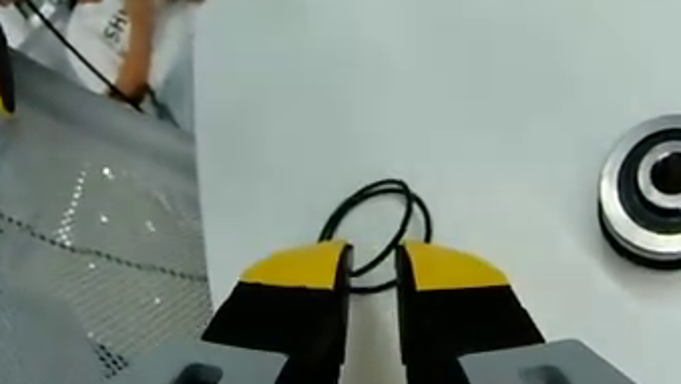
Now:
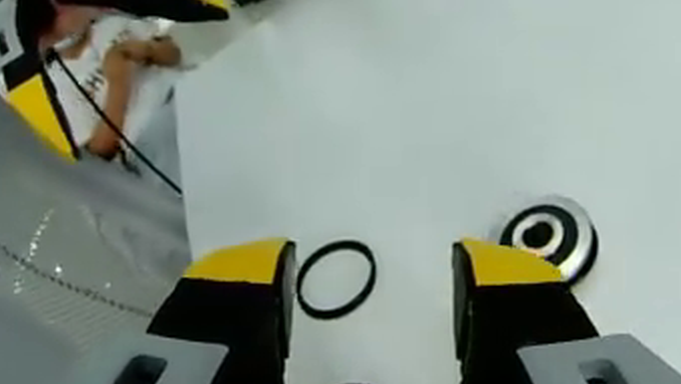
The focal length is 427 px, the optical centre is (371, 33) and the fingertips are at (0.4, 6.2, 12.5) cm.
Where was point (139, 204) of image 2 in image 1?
[144, 149]
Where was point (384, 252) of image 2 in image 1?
[438, 200]
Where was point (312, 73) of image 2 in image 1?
out of view
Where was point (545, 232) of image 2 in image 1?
out of view
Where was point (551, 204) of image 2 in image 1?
out of view
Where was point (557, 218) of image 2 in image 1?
out of view
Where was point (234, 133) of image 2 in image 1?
[250, 62]
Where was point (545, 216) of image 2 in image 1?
[680, 144]
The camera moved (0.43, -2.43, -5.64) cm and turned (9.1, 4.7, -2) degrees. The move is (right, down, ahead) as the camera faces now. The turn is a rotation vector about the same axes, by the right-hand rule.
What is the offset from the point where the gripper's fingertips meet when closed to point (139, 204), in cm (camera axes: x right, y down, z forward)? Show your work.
Same point in image 1: (144, 149)
Lens distortion: too large to triangulate
Depth by eye ≈ 28.2 cm
Right of the camera ≈ -18.3 cm
Down from the camera ≈ 13.5 cm
From the fingertips = (right, down, depth) − fingertips = (-18.3, 13.5, 28.2) − (0.4, 6.2, 12.5) = (-18.7, 7.3, 15.7) cm
Between the fingers? no
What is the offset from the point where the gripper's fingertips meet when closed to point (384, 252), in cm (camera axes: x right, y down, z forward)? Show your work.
Same point in image 1: (438, 200)
Lens distortion: too large to triangulate
Depth by eye ≈ 18.9 cm
Right of the camera ≈ 0.6 cm
Down from the camera ≈ 10.7 cm
From the fingertips = (right, down, depth) − fingertips = (0.6, 10.7, 18.9) − (0.4, 6.2, 12.5) = (0.2, 4.5, 6.4) cm
Between the fingers? no
